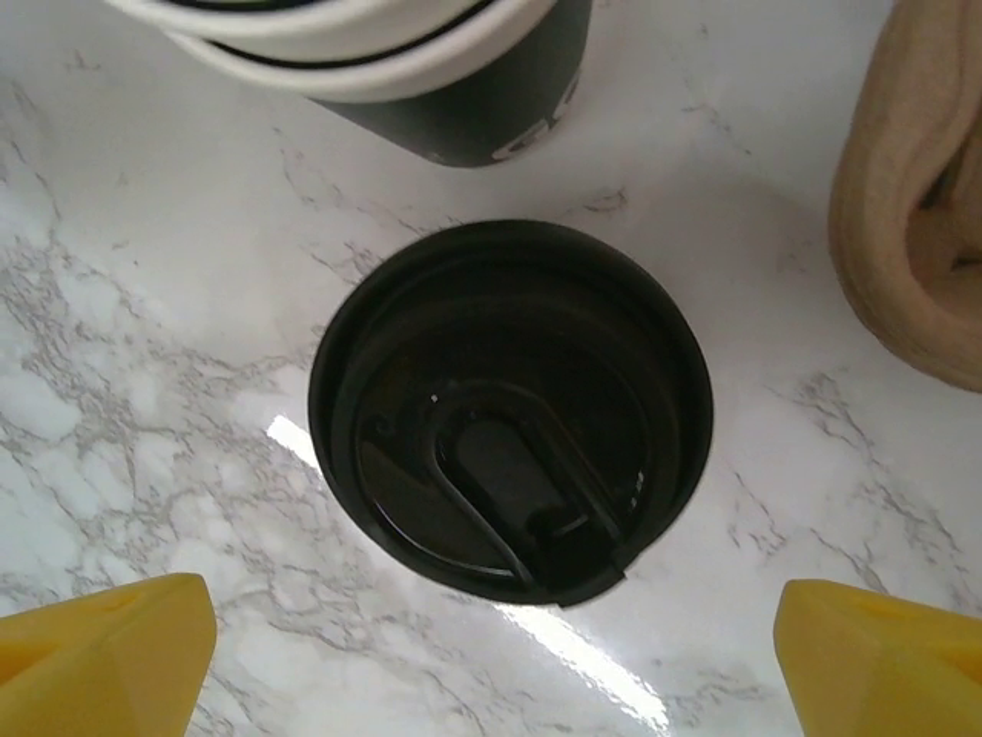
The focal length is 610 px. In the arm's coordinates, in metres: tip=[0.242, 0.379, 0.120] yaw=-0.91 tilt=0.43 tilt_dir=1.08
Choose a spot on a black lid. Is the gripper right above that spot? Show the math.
Black lid: at (513, 403)
Going straight down, the gripper lands at: (524, 540)
Error right in the picture ≈ -0.001 m
Error up in the picture ≈ 0.029 m
Picture right, in the arm's axes = (cos(yaw), sin(yaw)) = (cos(-0.91), sin(-0.91)) = (0.614, -0.790)
Picture up, in the arm's axes = (-sin(yaw), cos(yaw)) = (0.790, 0.614)
Move = error right · picture right + error up · picture up = -0.001 · (0.614, -0.790) + 0.029 · (0.790, 0.614) = (0.022, 0.019) m
Goal = tip + move = (0.242, 0.379) + (0.022, 0.019) = (0.264, 0.398) m
Length of the move = √(0.022² + 0.019²) = 0.029 m
Lined up (within 0.02 m)? 0.029 ≥ 0.02, so no
